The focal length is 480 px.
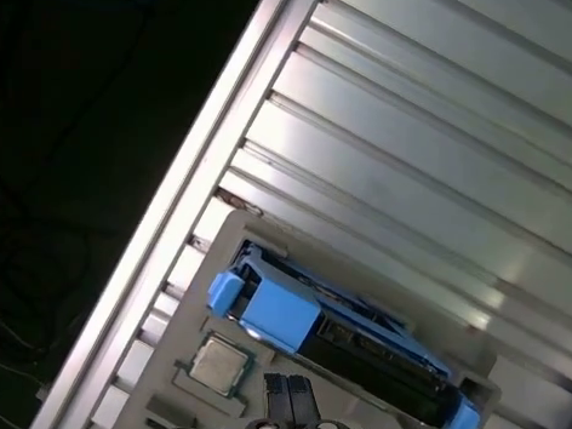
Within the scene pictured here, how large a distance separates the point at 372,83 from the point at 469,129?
78mm

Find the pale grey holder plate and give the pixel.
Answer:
(230,232)

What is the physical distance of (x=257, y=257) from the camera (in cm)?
25.0

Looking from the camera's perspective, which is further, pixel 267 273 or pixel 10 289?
pixel 10 289

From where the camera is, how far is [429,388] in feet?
0.649

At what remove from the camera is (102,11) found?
114.4cm

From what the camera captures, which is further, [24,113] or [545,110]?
[24,113]

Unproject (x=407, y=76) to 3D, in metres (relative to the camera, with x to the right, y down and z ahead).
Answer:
(0.088, -0.100, 0.353)

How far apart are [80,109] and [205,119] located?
3.081ft

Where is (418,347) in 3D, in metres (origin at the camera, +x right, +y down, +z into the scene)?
(0.068, 0.068, 0.251)

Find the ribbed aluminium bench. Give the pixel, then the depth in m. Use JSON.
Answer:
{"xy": [448, 95], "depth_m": 0.353}

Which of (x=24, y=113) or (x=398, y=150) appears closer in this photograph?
(x=398, y=150)

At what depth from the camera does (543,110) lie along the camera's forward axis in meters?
0.356

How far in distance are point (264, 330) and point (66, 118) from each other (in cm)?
113.1

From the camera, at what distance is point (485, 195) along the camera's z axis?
0.355 metres

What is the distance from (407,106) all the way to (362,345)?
0.212m

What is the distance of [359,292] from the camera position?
347mm

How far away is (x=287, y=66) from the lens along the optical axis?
0.347 metres

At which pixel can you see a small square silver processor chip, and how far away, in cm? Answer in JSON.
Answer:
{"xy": [218, 365], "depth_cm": 33.0}

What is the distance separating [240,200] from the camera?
1.158 ft
